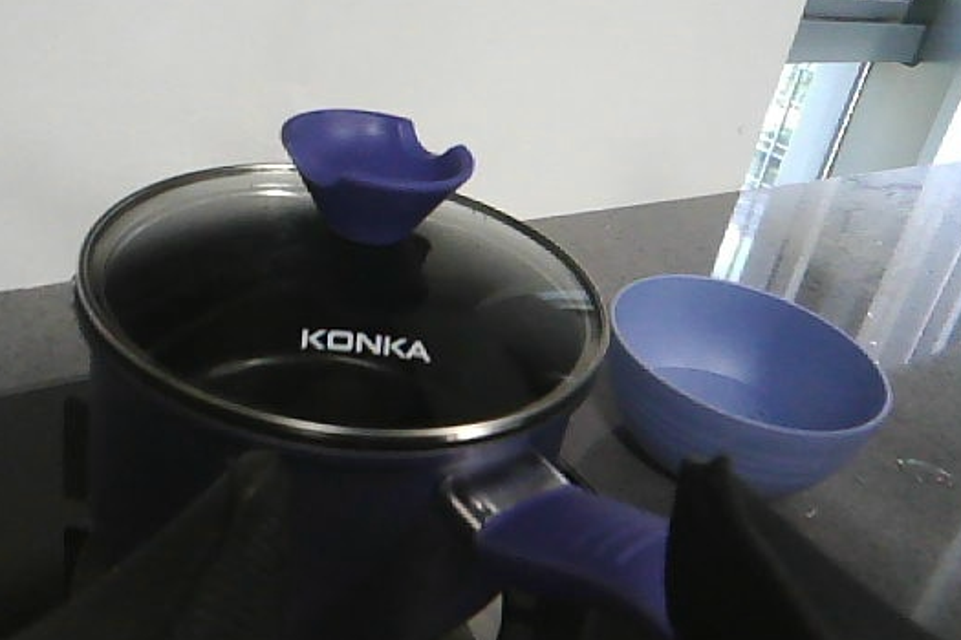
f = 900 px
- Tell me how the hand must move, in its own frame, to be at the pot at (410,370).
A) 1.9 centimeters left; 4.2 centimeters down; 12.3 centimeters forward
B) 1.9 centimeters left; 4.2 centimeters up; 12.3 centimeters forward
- A)
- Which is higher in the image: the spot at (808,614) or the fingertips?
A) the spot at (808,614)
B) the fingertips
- B)
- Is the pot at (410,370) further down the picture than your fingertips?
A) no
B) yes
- A)
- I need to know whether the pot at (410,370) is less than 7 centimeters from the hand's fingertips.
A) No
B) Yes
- A)
